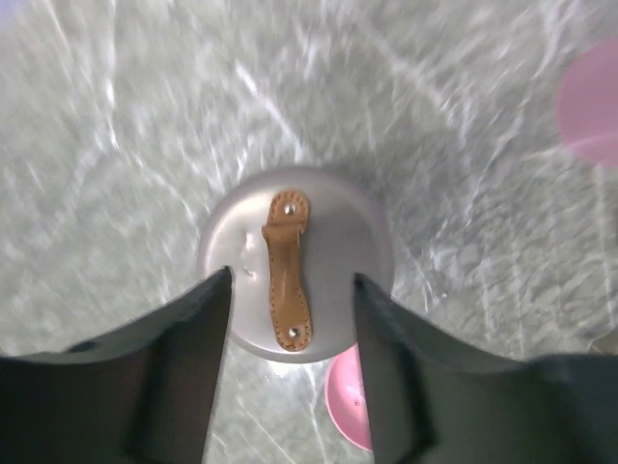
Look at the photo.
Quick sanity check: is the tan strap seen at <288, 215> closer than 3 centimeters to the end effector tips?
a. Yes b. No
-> b. No
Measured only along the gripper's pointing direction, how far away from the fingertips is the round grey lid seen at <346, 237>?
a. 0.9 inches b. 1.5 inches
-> b. 1.5 inches
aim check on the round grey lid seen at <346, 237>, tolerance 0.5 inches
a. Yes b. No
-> b. No
